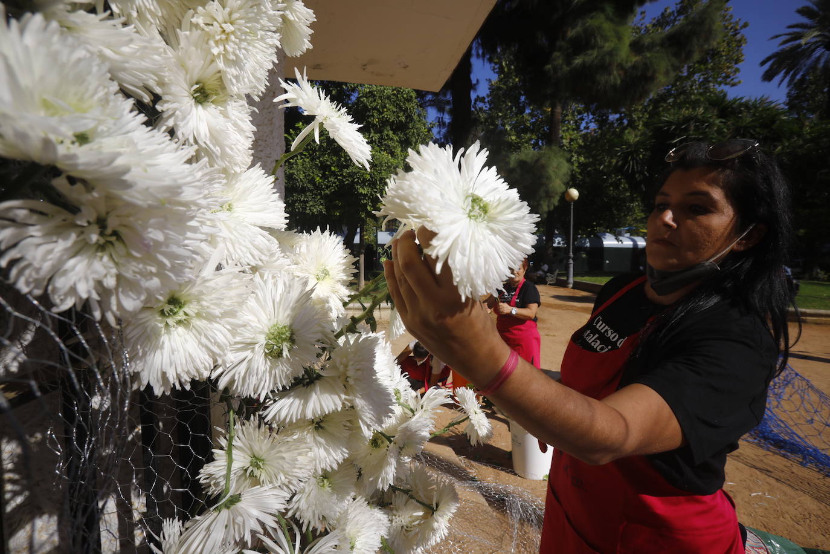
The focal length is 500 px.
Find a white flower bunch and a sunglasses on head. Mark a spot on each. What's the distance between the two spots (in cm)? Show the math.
White flower bunch: pixel (463, 215), depth ≈ 37.9 cm
Sunglasses on head: pixel (716, 149), depth ≈ 74.5 cm
Gap across the image ≈ 43.5 cm
Depth gap = 74.5 - 37.9 = 36.6 cm
Total distance = √(gap across the image² + depth gap²) = √(43.5² + 36.6²) = 56.8 cm
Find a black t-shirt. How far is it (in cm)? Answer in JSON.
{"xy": [697, 378], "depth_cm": 56.0}
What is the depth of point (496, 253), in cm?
37.9
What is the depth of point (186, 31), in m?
0.387
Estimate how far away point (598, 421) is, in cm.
47.3
